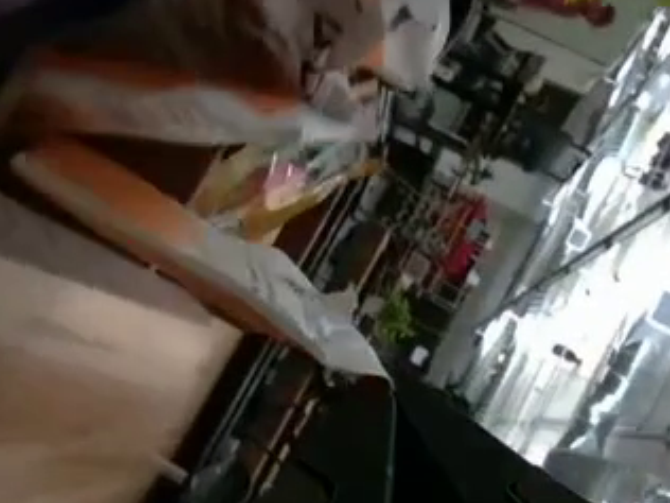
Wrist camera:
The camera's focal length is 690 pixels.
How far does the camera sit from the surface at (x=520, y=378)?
5222 millimetres
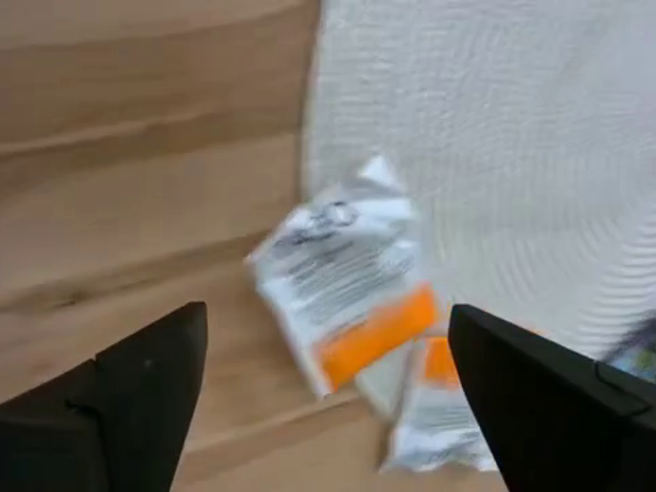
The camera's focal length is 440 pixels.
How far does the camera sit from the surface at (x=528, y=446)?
78 millimetres
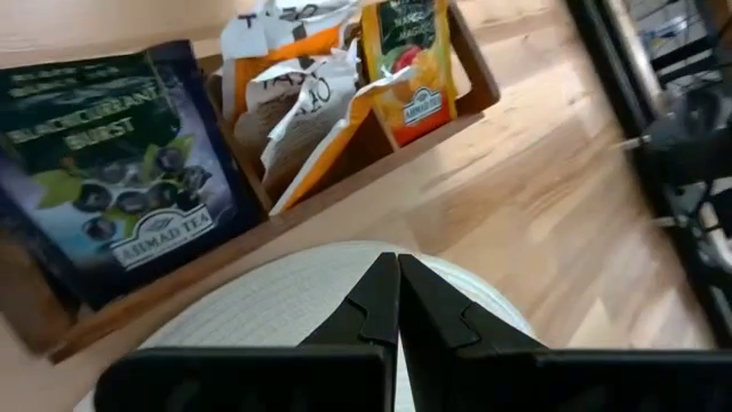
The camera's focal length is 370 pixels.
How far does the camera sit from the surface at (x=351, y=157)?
185 millimetres
